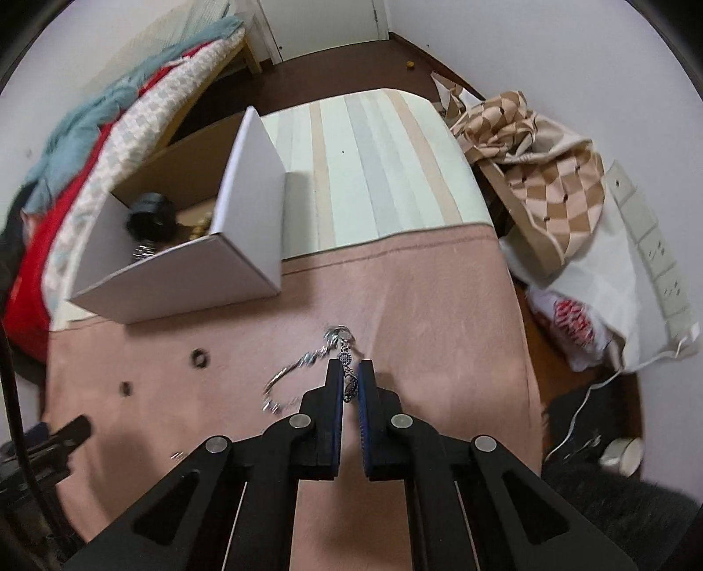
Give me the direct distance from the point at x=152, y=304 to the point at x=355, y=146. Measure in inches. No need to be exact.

~8 inches

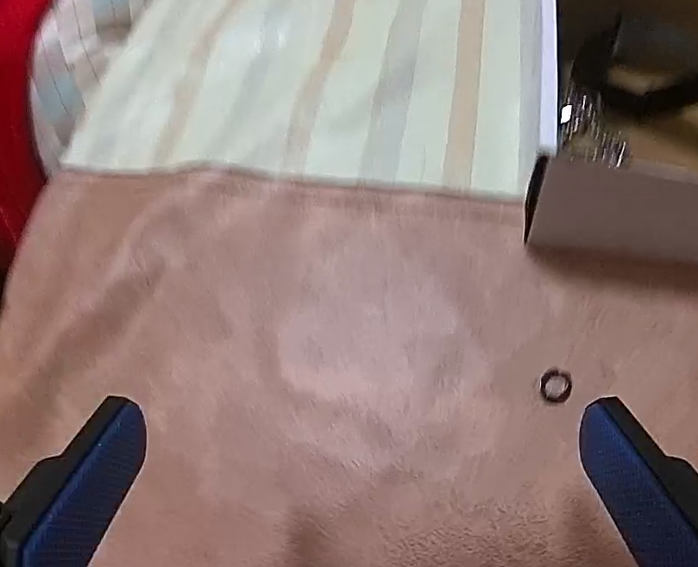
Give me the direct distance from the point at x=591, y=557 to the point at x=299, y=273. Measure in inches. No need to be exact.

~7 inches

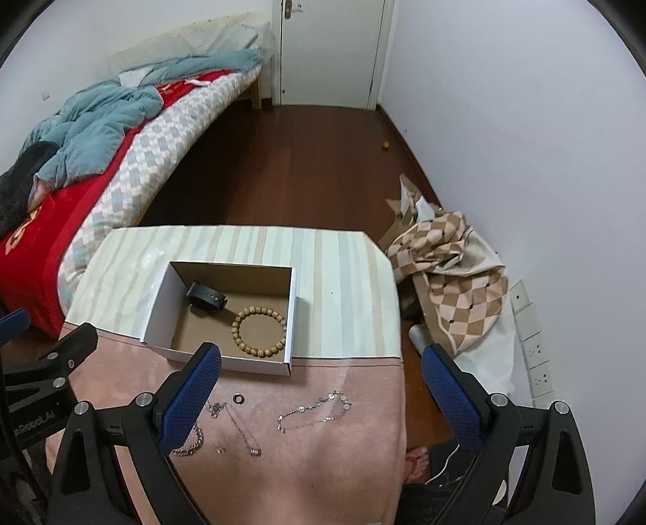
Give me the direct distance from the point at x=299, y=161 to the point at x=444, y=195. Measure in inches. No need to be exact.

~31 inches

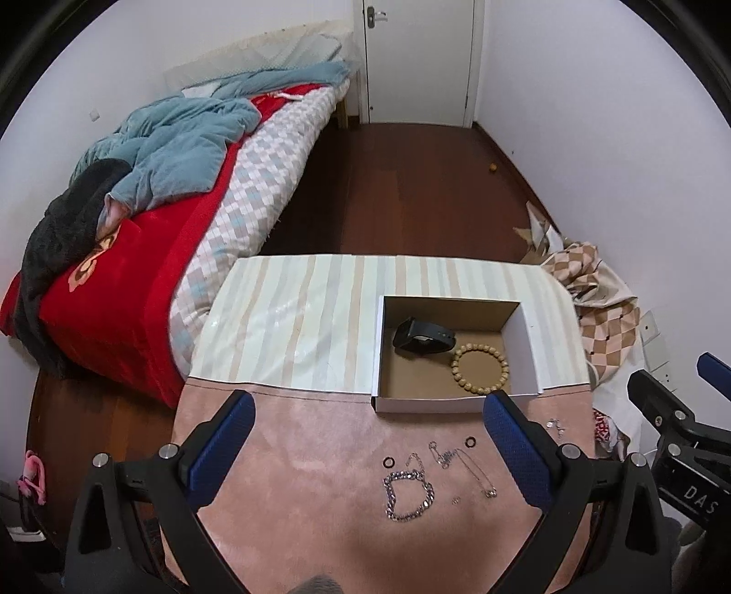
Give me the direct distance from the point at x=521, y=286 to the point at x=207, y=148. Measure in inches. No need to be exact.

~30 inches

